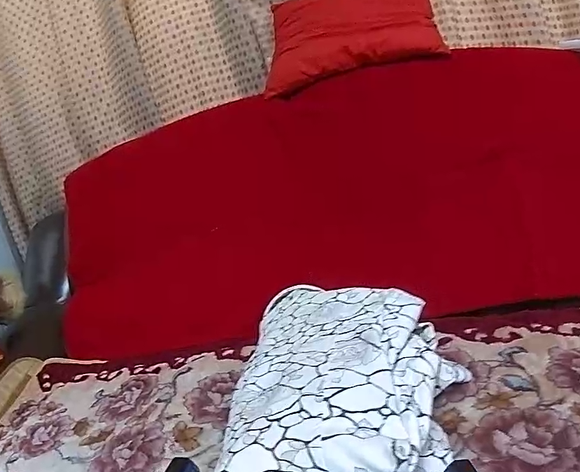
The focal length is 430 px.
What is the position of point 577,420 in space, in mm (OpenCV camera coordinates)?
(313, 180, 358)

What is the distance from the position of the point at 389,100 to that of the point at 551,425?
0.654 m

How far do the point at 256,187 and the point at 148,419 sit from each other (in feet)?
1.643

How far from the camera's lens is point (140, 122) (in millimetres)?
1205

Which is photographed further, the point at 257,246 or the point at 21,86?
the point at 21,86

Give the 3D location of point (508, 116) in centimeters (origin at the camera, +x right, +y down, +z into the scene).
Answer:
(40.2, -25.0, 72.8)

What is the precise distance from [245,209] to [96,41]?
78.6 centimetres

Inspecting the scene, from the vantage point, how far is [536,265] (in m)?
0.635

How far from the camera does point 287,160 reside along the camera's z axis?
0.882 meters

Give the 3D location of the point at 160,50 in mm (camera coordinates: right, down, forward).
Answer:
(-363, -548, 1116)

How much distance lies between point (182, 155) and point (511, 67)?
0.735 metres

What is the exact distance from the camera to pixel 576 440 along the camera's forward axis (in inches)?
13.11

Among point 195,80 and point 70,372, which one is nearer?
point 70,372

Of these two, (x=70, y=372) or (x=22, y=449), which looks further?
(x=70, y=372)

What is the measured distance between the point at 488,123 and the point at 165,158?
706mm

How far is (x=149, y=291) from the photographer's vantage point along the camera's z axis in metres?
0.908

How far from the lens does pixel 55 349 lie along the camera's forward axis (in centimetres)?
97.7

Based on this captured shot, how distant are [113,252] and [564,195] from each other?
3.206 ft

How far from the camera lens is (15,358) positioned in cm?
93.5

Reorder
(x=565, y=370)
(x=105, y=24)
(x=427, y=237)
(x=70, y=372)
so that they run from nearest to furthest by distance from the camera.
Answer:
(x=565, y=370) → (x=427, y=237) → (x=70, y=372) → (x=105, y=24)

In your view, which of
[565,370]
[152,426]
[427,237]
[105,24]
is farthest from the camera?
[105,24]

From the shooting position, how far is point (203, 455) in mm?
488

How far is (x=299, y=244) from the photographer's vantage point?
82.1 centimetres
